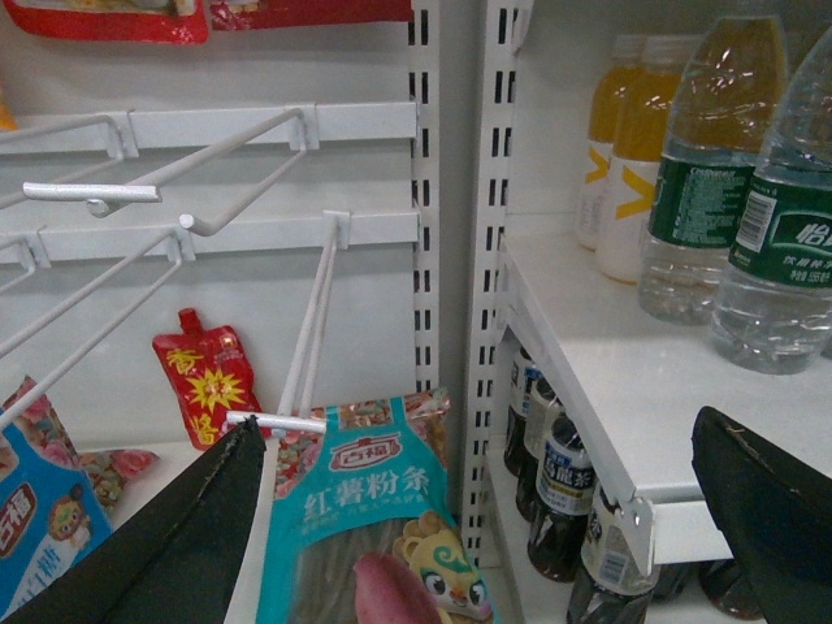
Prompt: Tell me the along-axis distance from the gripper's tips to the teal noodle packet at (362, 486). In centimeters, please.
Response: Approximately 27.6 centimeters.

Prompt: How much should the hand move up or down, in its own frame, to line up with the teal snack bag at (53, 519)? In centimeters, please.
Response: The TCP, moving up or down in gripper coordinates to center on the teal snack bag at (53, 519), needs to go 22.9 centimeters down.

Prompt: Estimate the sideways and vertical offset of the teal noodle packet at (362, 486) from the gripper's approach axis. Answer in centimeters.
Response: Go 7.5 centimeters to the left and 31.8 centimeters down.

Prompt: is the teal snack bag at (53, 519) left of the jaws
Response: Yep

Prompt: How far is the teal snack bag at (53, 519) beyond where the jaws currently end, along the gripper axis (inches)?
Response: 6.6 inches or so.

